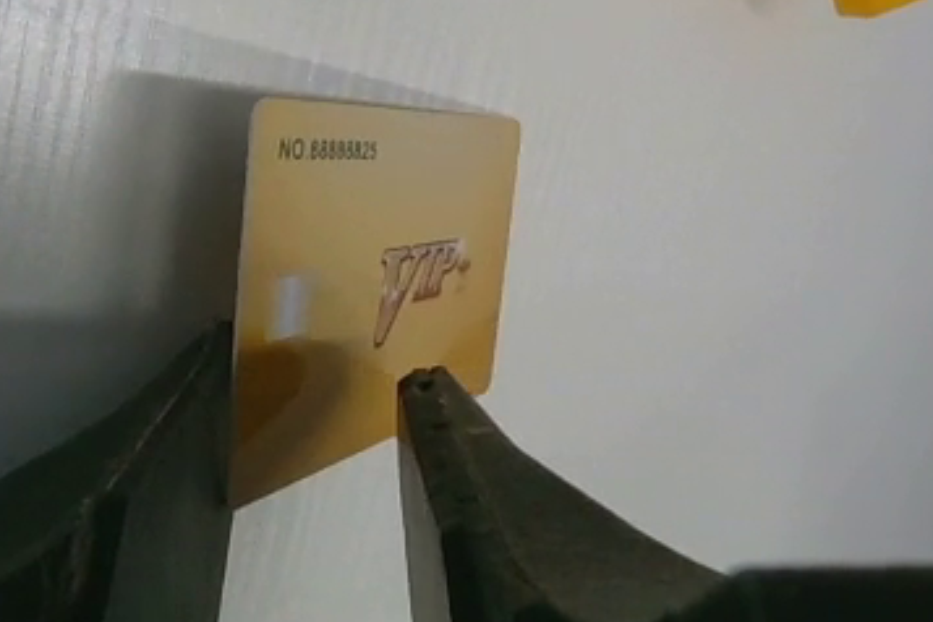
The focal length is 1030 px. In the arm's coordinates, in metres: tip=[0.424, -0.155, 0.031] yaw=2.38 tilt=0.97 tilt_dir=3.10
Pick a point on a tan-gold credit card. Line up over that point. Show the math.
Tan-gold credit card: pixel (375, 207)
Spot straight below the gripper: (288, 383)
Gap right in the picture ≈ 0.020 m
Gap up in the picture ≈ 0.023 m
Picture right, in the arm's axes = (cos(yaw), sin(yaw)) = (cos(2.38), sin(2.38)) = (-0.724, 0.690)
Picture up, in the arm's axes = (-sin(yaw), cos(yaw)) = (-0.690, -0.724)
Move = gap right * picture right + gap up * picture up = 0.020 * (-0.724, 0.690) + 0.023 * (-0.690, -0.724) = (-0.030, -0.003) m
Goal = tip + move = (0.424, -0.155) + (-0.030, -0.003) = (0.394, -0.158) m
Distance to move = sqrt((-0.030)^2 + (-0.003)^2) = 0.030 m
Lined up to begin with (within 0.02 m)? 0.030 >= 0.02, so no
